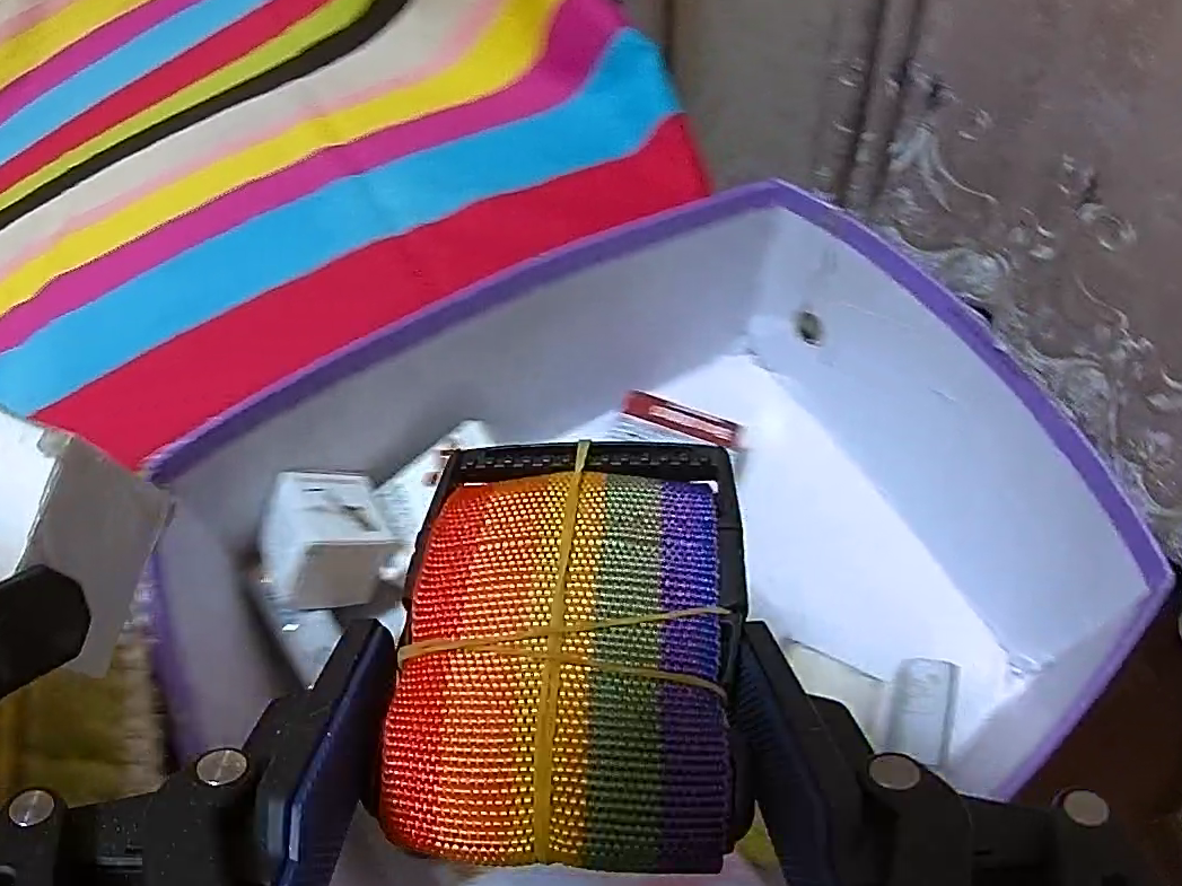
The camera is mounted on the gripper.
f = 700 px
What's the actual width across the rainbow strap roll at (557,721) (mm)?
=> 53 mm wide.
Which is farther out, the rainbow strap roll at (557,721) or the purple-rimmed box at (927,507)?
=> The purple-rimmed box lies farther out.
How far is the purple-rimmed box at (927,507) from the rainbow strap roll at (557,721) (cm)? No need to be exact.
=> Looks like 26 cm.
